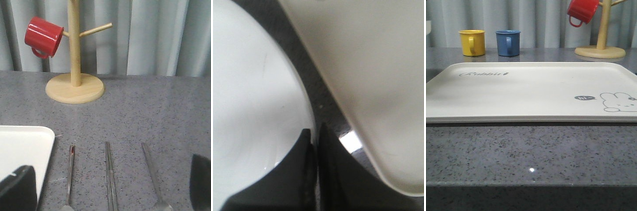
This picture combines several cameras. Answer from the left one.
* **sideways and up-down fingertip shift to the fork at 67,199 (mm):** left 66, down 171
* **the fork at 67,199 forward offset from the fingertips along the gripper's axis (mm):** 193
